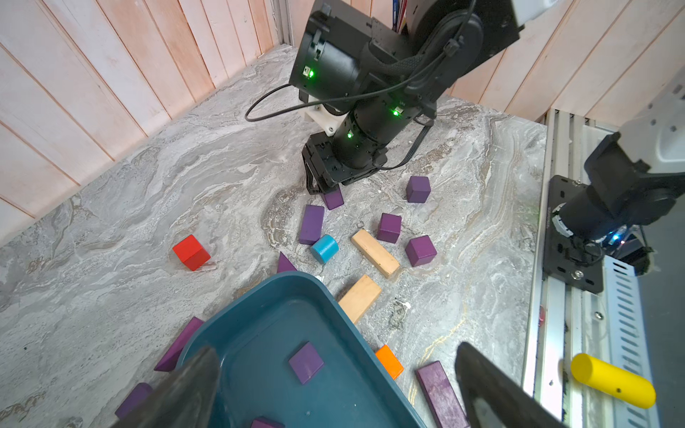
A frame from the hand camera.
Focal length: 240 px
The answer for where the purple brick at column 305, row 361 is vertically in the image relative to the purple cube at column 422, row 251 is down.
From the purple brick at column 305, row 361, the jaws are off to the right as seen in the photo.
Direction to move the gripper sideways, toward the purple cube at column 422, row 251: right.
